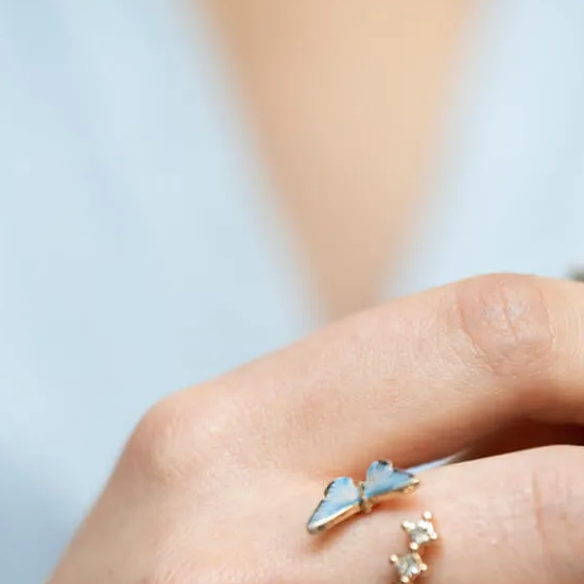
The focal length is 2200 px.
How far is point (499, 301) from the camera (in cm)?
26.0
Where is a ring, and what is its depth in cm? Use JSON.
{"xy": [410, 574], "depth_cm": 25.2}
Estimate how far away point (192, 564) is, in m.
0.264
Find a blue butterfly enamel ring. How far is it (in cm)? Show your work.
Position in the image: (359, 494)
Opposite edges: (307, 520), (411, 471)
Size in pixels = sqrt((411 - 307)^2 + (520 - 471)^2) = 115 px
True size ≈ 1.3 cm
Distance = focal length * true size / size in pixels = 2200 * 1.3 / 115 = 24.9 cm
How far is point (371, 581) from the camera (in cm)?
25.4
